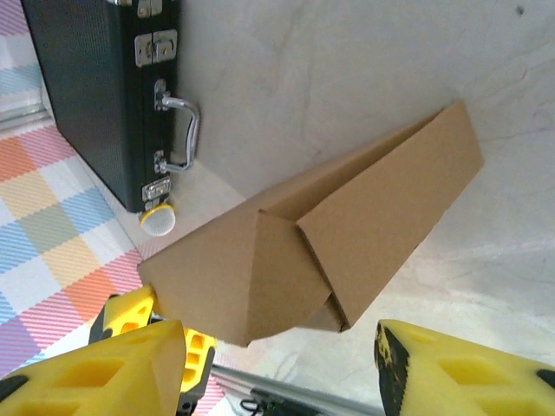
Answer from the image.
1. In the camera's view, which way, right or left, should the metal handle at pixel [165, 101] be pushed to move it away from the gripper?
Left
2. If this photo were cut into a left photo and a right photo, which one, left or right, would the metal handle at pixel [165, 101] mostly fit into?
Left
